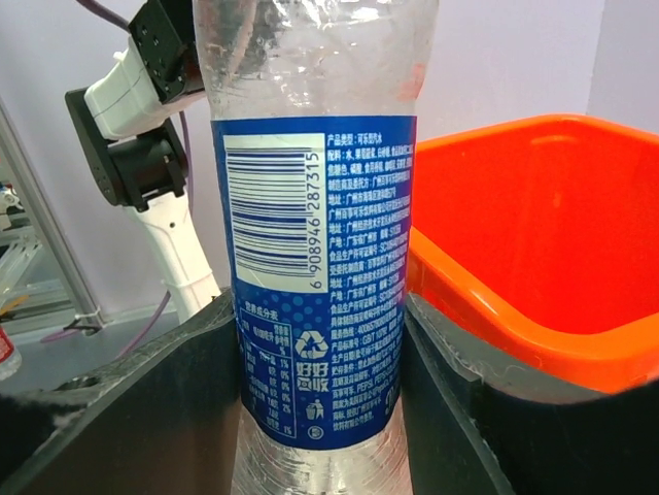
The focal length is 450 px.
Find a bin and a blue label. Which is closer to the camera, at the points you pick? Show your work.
Bin: pixel (590, 234), depth ≈ 49.2 cm
Blue label: pixel (314, 170), depth ≈ 9.2 cm
Depths: 9.2 < 49.2
Answer: blue label
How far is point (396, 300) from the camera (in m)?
0.11
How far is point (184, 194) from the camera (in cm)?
52.6
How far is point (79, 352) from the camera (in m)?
0.79
